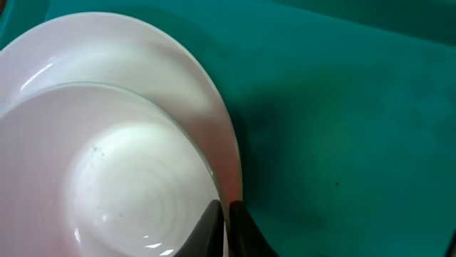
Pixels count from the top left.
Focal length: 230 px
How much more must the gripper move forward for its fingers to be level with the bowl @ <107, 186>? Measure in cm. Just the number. 3.1
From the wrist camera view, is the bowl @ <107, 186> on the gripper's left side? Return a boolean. true
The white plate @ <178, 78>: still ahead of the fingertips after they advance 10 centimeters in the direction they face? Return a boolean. false
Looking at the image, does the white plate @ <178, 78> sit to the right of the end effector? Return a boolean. false
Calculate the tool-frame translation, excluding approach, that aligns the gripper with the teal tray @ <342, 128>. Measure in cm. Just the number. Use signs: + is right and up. (5.9, 2.2)
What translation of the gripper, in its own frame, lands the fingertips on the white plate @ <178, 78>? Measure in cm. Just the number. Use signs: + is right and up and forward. (-2.6, 4.3, 5.2)
